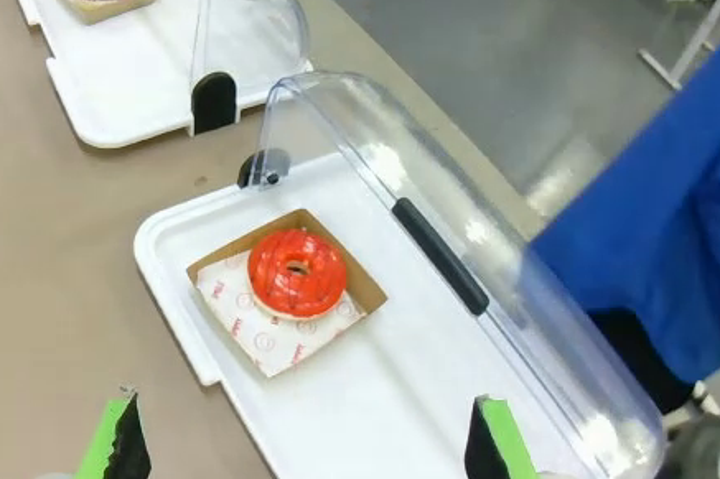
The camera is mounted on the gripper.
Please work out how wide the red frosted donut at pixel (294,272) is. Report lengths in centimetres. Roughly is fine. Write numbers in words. Nine centimetres.
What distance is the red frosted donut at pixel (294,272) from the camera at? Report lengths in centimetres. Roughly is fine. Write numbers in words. Fifty-five centimetres.
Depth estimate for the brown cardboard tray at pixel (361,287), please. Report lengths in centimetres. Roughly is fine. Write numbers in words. Fifty-five centimetres.
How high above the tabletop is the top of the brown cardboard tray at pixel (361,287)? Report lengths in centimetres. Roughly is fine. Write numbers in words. Three centimetres.
